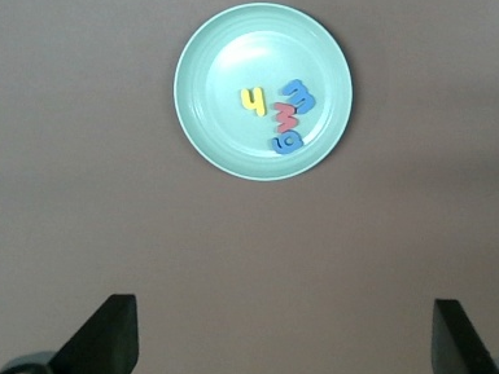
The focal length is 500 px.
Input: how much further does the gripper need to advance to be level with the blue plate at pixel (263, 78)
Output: The blue plate at pixel (263, 78): 423 mm.
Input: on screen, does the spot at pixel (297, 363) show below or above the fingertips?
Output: The spot at pixel (297, 363) appears below the fingertips in the picture.
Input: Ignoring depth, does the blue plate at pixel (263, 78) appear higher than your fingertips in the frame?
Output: Yes.
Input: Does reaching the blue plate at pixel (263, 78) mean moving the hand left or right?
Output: Looks like left.
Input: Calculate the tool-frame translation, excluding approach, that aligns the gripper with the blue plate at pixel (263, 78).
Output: The gripper should go 52 mm to the left and 91 mm up.
